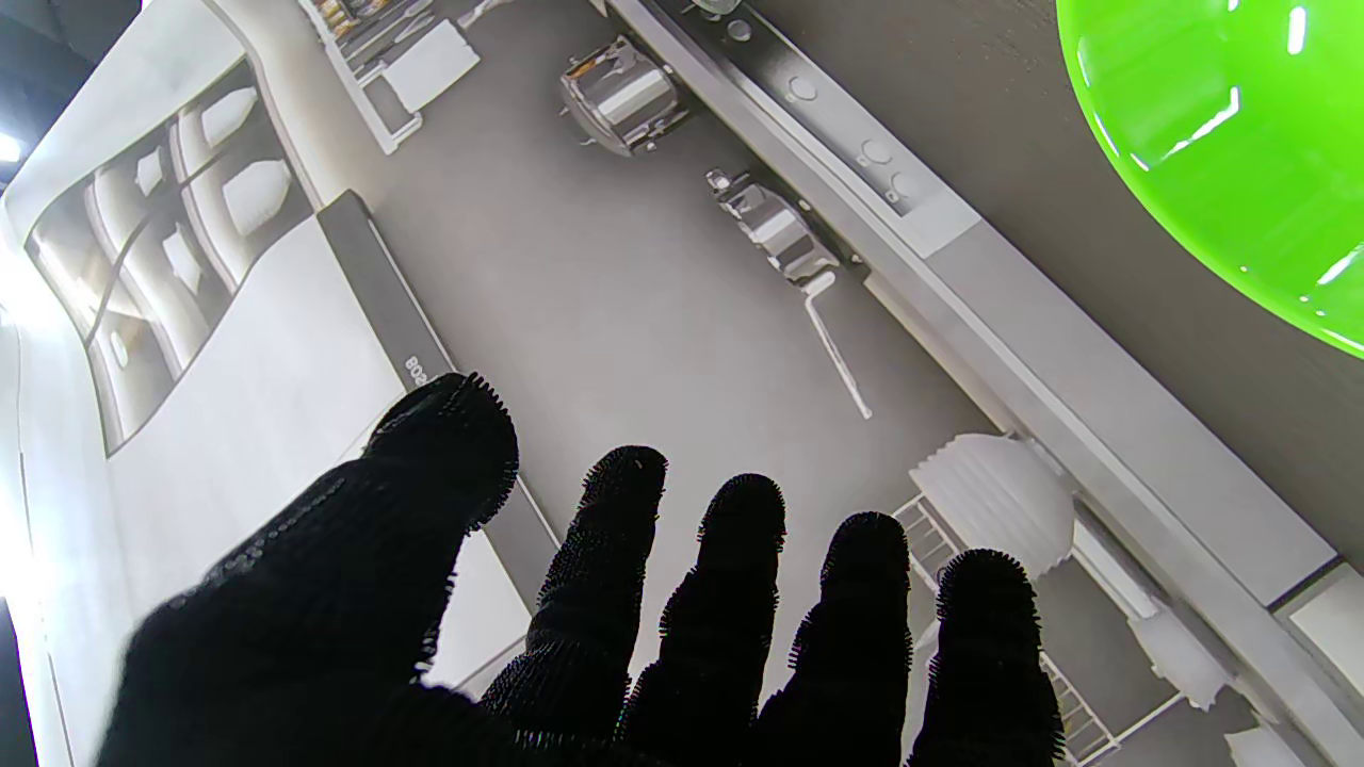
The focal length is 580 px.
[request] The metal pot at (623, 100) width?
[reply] roughly 10.2 cm
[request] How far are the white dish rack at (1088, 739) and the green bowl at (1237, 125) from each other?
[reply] About 36.6 cm apart.
